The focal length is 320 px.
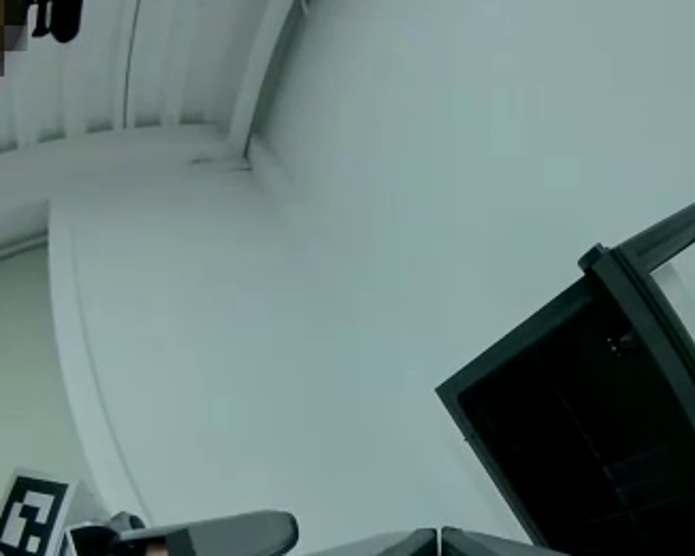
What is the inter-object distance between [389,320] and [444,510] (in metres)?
0.750

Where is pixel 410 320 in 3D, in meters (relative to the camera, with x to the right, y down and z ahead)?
(0.203, 0.137, 1.039)

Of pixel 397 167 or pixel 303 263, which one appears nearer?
pixel 397 167

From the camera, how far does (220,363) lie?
1081 mm

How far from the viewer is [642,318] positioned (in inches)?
8.96

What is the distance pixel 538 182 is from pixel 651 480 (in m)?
0.743

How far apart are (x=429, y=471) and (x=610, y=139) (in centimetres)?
117.8

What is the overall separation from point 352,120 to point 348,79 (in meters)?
0.175

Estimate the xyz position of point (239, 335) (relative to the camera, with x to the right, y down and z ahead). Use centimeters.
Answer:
(-39.0, 19.3, 117.0)

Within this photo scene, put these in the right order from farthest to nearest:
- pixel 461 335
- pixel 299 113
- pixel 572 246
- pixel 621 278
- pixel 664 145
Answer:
pixel 299 113
pixel 461 335
pixel 572 246
pixel 664 145
pixel 621 278

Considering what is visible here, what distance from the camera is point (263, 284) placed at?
1347mm

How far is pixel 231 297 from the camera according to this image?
4.142 feet

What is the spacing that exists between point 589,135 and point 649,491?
0.812 metres

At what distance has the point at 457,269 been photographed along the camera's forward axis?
0.873 meters

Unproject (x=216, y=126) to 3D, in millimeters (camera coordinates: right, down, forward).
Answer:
(-743, -846, 1833)

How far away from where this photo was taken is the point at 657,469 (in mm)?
377

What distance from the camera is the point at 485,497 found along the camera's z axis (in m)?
0.822

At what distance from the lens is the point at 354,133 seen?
3.896ft

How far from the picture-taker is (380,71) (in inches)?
42.00

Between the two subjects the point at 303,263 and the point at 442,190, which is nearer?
the point at 442,190

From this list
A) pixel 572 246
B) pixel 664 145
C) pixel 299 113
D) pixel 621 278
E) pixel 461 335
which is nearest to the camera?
pixel 621 278

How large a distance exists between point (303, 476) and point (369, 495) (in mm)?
233

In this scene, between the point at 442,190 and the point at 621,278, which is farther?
the point at 442,190
